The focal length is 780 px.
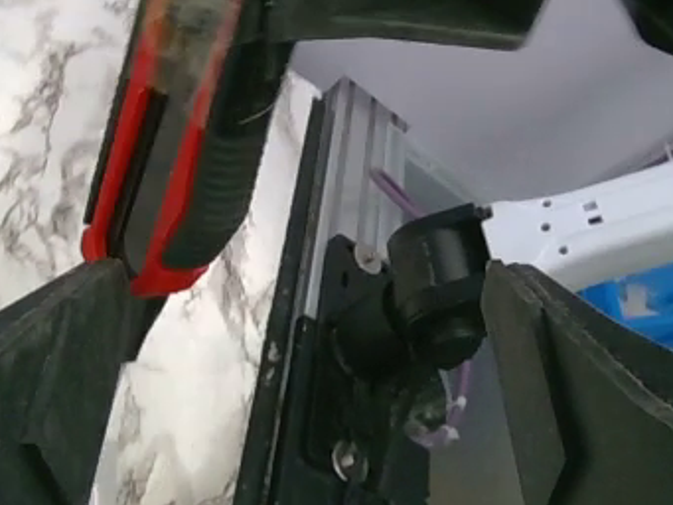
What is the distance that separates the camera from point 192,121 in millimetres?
140

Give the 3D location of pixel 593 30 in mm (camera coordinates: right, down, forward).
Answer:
(241, -209, 709)

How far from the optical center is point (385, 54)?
2.458ft

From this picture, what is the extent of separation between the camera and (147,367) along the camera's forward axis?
464 millimetres

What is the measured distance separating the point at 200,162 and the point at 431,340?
0.364m

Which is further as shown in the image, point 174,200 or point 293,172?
point 293,172

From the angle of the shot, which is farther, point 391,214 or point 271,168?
point 391,214

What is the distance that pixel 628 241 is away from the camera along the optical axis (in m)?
0.456

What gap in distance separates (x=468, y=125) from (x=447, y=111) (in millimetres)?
29

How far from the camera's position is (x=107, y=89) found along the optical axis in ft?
1.799

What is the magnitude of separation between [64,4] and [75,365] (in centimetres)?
50.4

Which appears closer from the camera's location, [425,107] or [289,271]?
[289,271]

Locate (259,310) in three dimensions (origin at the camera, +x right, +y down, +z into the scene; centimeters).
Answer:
(-5.4, 4.0, 54.9)

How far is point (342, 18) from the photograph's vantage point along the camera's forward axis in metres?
0.134

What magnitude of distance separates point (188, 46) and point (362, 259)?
50.9cm

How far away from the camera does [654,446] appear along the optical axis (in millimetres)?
76

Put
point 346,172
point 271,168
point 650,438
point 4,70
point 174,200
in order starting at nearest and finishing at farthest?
point 650,438 < point 174,200 < point 4,70 < point 271,168 < point 346,172

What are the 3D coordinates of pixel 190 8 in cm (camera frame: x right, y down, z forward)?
(-2.6, -4.4, 13.6)

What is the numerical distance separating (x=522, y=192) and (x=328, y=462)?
451 millimetres

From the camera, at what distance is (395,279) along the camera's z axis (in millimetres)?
507

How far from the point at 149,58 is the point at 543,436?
3.78 inches

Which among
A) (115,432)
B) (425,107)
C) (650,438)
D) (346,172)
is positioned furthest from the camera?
(425,107)

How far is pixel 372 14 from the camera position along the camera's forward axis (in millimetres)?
141
